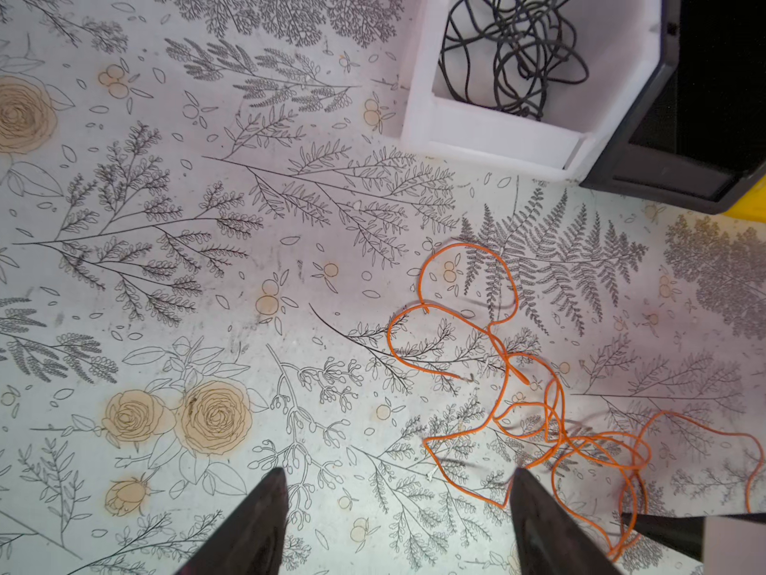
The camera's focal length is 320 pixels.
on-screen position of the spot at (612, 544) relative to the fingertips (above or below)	Below
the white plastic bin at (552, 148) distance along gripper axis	14.7 centimeters
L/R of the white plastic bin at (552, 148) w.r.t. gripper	Right
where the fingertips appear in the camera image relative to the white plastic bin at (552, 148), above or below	Below
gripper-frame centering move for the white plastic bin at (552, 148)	Right: 9.3 centimeters, then up: 7.8 centimeters
